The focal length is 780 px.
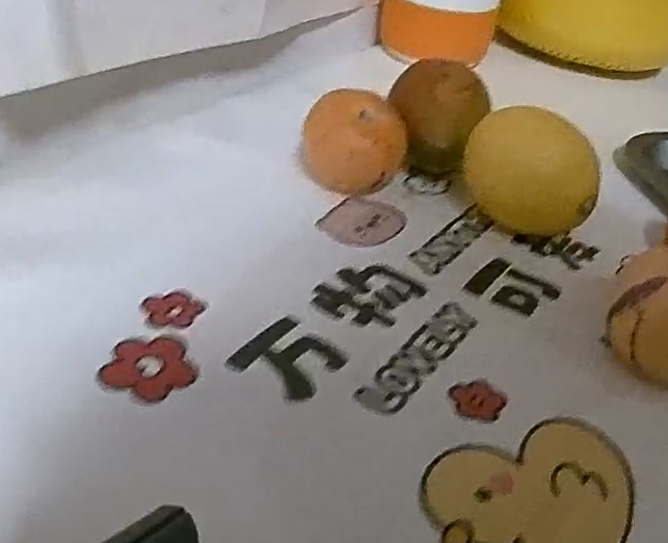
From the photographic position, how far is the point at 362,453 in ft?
0.725

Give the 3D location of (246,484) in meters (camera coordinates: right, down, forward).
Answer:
(-0.025, 0.058, 0.207)

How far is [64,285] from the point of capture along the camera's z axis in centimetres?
26.9

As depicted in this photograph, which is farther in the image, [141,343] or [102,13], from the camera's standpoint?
[102,13]

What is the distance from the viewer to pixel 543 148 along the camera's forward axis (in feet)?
1.009

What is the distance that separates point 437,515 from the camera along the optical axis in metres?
0.203

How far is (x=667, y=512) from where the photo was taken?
0.682 ft

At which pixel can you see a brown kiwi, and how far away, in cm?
(438, 114), 34.6 cm

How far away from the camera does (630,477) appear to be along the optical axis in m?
0.220

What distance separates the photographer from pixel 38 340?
9.62 inches

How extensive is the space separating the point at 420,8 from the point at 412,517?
0.371 meters

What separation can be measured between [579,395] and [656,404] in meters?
0.029

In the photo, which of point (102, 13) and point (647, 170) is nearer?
point (102, 13)

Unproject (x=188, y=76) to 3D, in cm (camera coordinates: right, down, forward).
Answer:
(-7.8, -10.3, 39.4)

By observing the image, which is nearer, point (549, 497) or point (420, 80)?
point (549, 497)

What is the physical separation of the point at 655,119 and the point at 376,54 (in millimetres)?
197

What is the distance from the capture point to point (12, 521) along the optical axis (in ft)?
0.609

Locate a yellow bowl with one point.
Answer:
[610, 7]

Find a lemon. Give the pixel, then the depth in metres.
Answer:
(530, 170), 0.307 metres

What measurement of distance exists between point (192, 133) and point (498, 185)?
157mm
